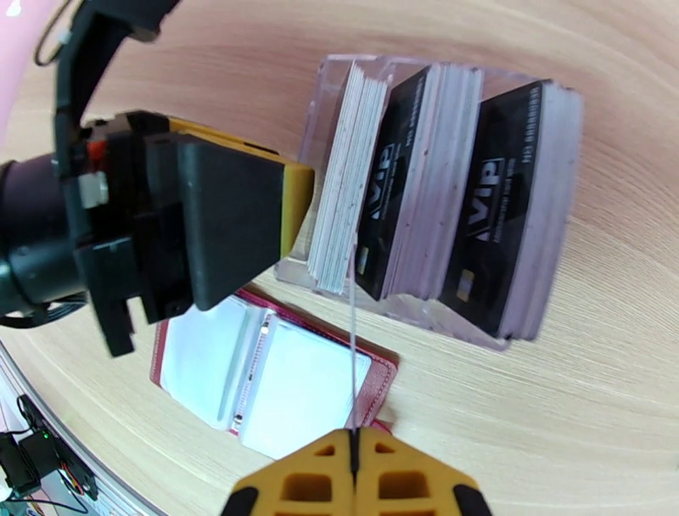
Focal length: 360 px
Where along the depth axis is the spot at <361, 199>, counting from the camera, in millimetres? 133 millimetres
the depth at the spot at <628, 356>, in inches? 6.3 inches
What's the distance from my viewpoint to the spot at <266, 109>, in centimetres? 19.4 centimetres
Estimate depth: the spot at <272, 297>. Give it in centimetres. 20.4 centimetres
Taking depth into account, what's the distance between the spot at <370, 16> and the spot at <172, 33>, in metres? 0.159 metres
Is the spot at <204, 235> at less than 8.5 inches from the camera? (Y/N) Y
